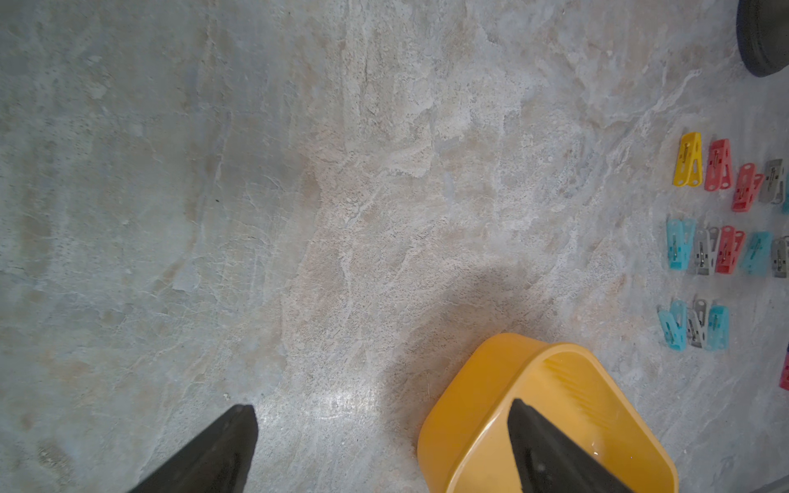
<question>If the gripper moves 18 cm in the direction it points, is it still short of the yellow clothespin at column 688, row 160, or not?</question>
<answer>Yes.</answer>
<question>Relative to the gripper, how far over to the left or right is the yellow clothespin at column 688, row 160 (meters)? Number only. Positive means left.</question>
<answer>-0.340</answer>
